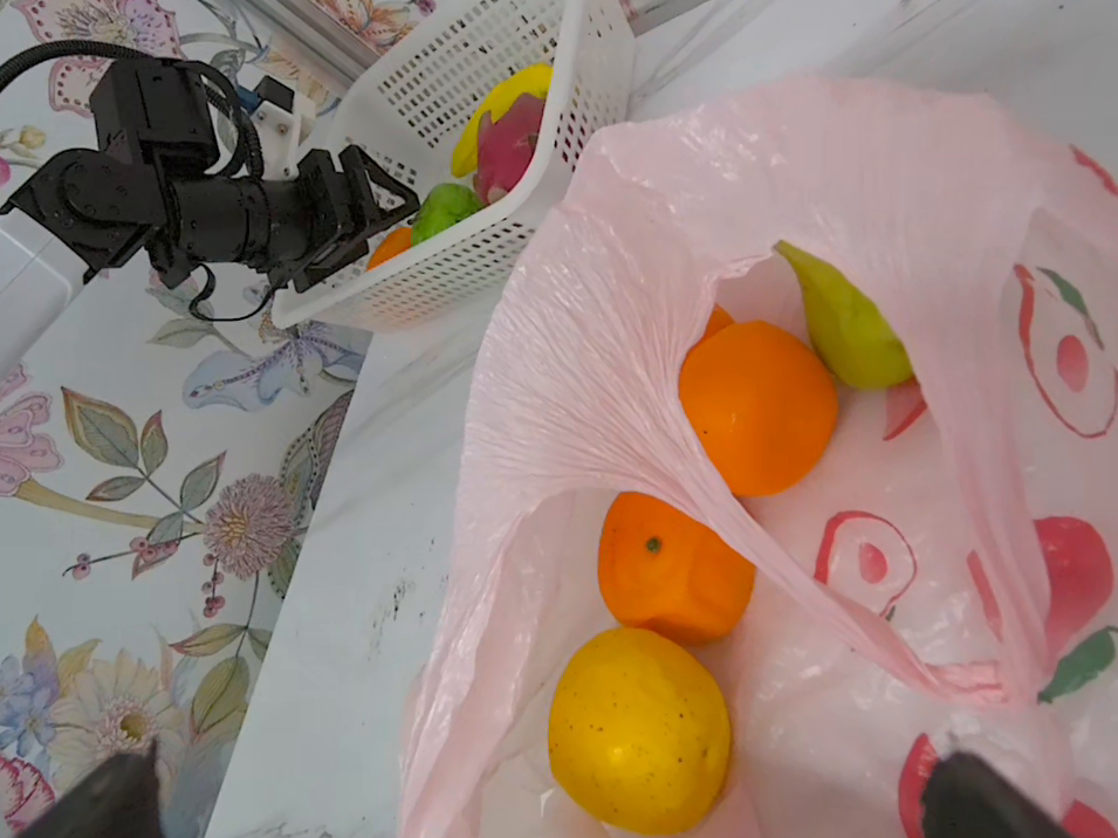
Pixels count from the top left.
the green fruit at (854, 336) distance from lens: 0.338 metres
the yellow fruit at (643, 726) span across: 0.077 metres
true distance the yellow fruit at (643, 726) to the green fruit at (854, 336): 0.178 metres
